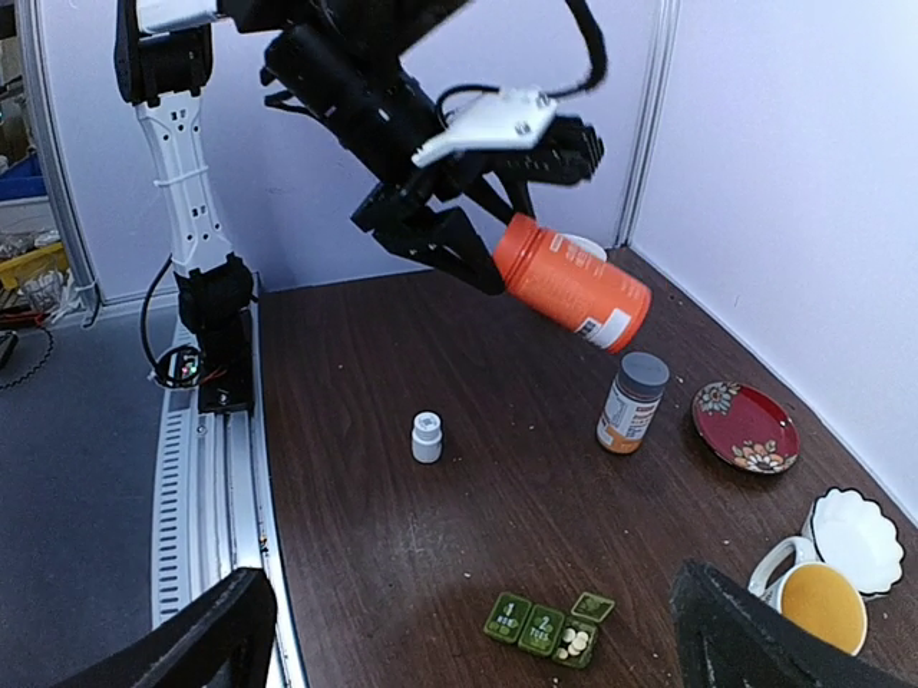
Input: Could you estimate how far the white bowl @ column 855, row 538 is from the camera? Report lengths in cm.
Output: 39.2 centimeters
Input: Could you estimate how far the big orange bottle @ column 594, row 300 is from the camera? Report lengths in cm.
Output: 30.4 centimeters
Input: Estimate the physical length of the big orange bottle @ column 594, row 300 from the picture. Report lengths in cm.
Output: 10.6 centimeters
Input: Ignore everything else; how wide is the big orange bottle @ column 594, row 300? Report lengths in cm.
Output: 4.9 centimeters
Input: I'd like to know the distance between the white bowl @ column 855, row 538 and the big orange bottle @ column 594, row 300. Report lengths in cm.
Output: 44.2 centimeters
